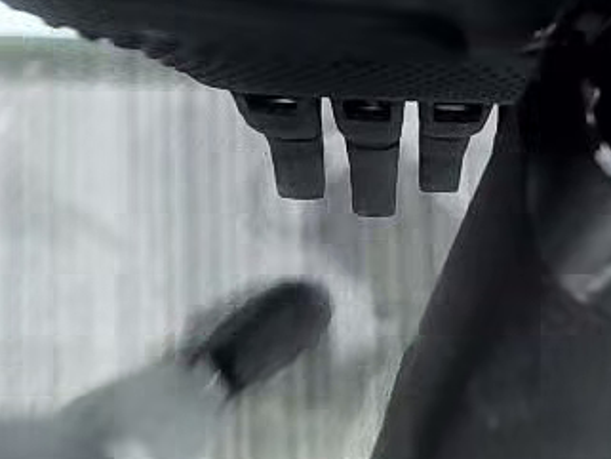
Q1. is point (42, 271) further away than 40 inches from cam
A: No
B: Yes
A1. A

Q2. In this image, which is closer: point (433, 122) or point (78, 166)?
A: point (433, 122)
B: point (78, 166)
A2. A

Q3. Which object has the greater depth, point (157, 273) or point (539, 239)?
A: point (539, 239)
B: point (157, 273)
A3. B

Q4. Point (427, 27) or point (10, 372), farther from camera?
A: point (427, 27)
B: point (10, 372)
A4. B

